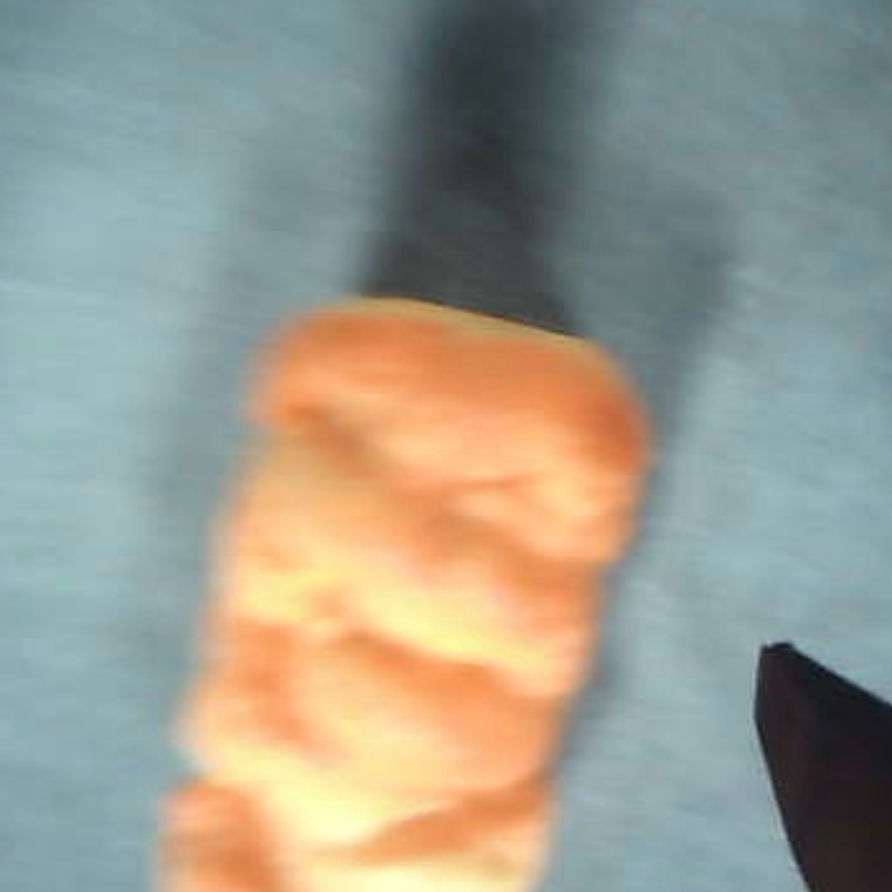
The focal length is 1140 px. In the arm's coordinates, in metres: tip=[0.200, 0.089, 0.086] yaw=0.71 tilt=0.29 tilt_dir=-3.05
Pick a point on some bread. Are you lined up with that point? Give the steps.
Bread: pixel (405, 644)
Spot straight below the gripper: (412, 605)
Error right in the picture ≈ -0.001 m
Error up in the picture ≈ -0.006 m
Picture right, in the arm's axes = (cos(yaw), sin(yaw)) = (cos(0.71), sin(0.71)) = (0.758, 0.652)
Picture up, in the arm's axes = (-sin(yaw), cos(yaw)) = (-0.652, 0.758)
Move = error right * picture right + error up * picture up = -0.001 * (0.758, 0.652) + (-0.006) * (-0.652, 0.758) = (0.003, -0.005) m
Target = tip + move = (0.200, 0.089) + (0.003, -0.005) = (0.203, 0.084) m
Length of the move = sqrt(0.003^2 + (-0.005)^2) = 0.006 m
Lined up (within 0.02 m)? 0.006 < 0.02, so yes
